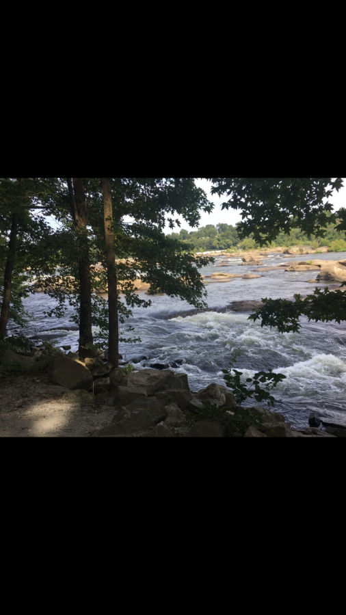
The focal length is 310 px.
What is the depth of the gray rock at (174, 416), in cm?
405.1
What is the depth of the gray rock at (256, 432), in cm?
290.2
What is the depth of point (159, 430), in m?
3.213
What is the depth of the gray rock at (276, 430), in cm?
347.8
